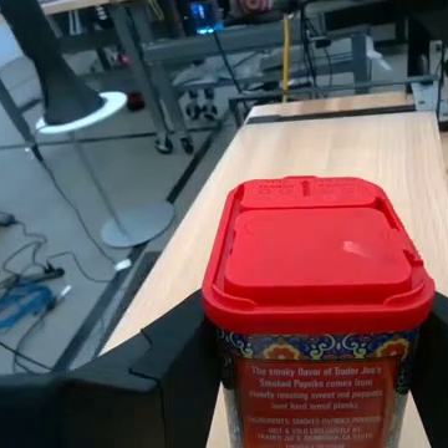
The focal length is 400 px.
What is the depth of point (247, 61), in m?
2.429
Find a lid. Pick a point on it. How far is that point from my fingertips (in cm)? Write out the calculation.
Where the fingertips would meet: at (314, 298), depth ≈ 11.0 cm
Lid: at (316, 273), depth ≈ 7.9 cm
Forward = object depth - fingertip depth = 7.9 - 11.0 = -3.1 cm
Right of the fingertips ≈ -0.2 cm
Down from the fingertips ≈ -1.0 cm
Distance = sqrt(forward^2 + right^2 + down^2) = sqrt((-3.1)^2 + (-0.2)^2 + (-1.0)^2) = 3.3 cm
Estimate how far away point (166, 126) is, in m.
2.788
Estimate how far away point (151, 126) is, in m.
3.329
